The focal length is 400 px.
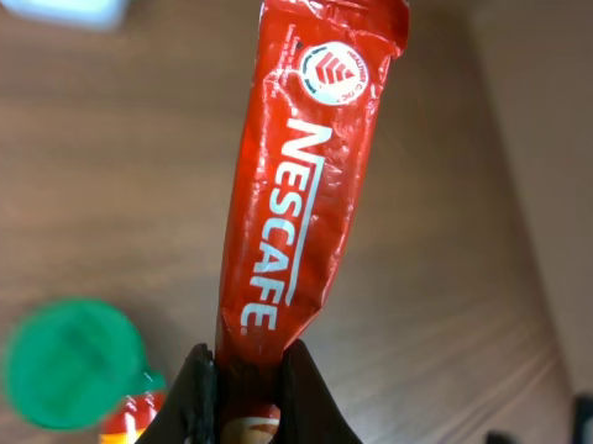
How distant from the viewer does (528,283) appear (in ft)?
2.31

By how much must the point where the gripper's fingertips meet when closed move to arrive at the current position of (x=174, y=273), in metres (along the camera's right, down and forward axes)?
(-0.092, 0.009, 0.231)

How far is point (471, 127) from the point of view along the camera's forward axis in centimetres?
70.3

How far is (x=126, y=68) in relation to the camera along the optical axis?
338 millimetres

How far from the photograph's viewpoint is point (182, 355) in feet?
1.03

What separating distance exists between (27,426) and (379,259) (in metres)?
0.37

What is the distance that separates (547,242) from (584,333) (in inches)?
6.29

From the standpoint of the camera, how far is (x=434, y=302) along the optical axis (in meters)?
0.53

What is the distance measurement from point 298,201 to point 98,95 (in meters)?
0.31

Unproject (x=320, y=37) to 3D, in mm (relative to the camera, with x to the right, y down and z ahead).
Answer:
(4, -32, 70)

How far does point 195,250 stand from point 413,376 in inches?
11.91

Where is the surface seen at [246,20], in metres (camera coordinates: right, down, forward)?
(-0.056, -0.223, 0.438)

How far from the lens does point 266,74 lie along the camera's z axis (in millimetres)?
70

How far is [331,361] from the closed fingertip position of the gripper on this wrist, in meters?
0.33

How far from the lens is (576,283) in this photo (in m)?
0.71

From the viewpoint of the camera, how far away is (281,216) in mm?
74

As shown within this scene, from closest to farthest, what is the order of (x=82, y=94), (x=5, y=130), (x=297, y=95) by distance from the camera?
(x=297, y=95)
(x=5, y=130)
(x=82, y=94)

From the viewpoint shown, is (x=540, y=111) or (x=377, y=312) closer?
(x=377, y=312)

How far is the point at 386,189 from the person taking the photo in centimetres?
52.1

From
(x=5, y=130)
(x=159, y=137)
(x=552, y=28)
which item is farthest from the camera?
(x=552, y=28)

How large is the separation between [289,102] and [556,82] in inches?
31.73

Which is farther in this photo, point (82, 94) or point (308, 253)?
point (82, 94)

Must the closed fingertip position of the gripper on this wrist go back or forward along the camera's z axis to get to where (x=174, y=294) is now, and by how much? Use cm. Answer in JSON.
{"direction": "forward", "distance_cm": 22.7}

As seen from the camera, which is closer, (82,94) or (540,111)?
(82,94)

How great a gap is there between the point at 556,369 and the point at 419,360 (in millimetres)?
365

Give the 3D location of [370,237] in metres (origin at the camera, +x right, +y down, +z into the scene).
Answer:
(0.085, 0.018, 0.482)

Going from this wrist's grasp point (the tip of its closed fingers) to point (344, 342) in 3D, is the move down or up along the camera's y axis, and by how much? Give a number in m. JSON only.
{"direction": "down", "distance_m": 0.091}
